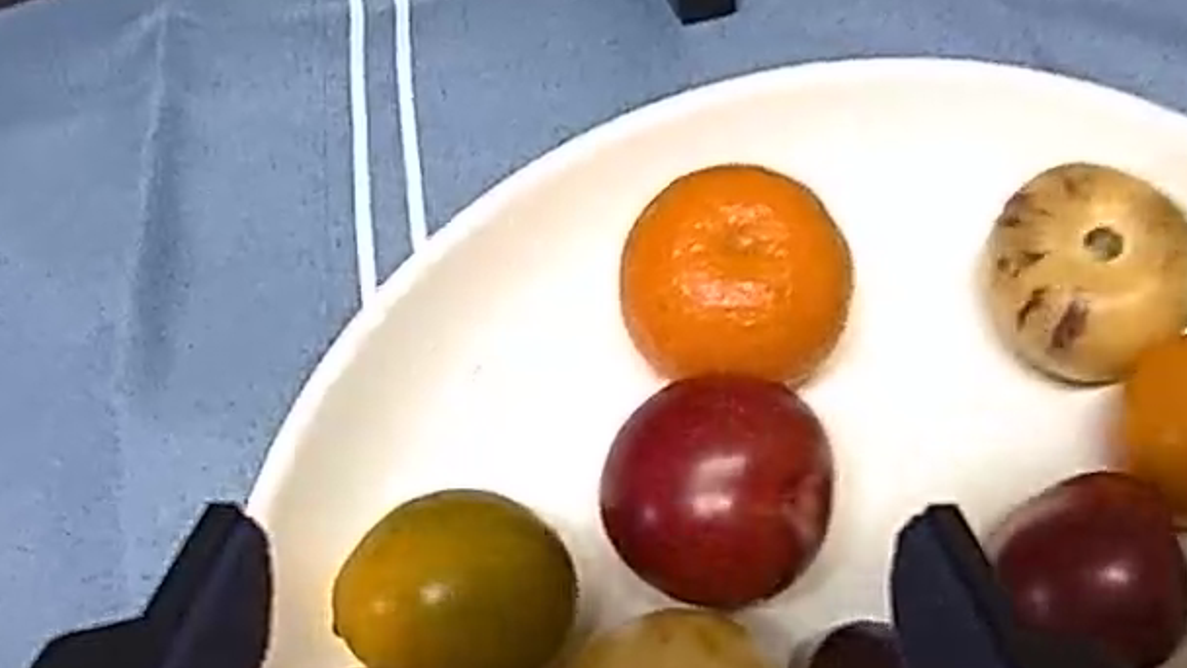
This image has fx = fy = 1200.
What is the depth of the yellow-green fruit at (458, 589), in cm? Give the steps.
Actual span ≈ 3.9 cm
Edges: (352, 553), (570, 627)
Span in the image = √((570 - 352)² + (627 - 553)²) = 230 px
Distance from the camera = focal length · actual span / span in the image = 1200 · 3.9 / 230 = 20.3 cm
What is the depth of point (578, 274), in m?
0.247
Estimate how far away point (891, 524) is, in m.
0.224
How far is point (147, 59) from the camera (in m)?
0.326
